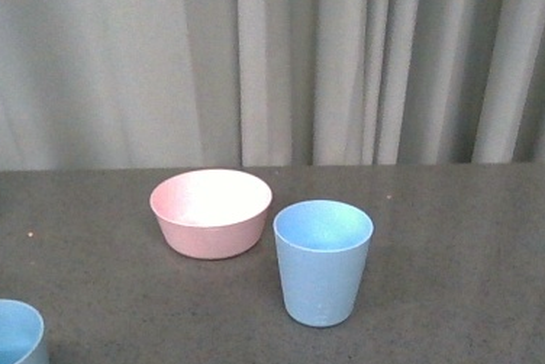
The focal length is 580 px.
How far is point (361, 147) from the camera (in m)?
0.731
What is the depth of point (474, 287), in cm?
52.0
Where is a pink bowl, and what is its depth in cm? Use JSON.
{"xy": [212, 211], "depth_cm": 63.0}
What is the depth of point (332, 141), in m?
0.725
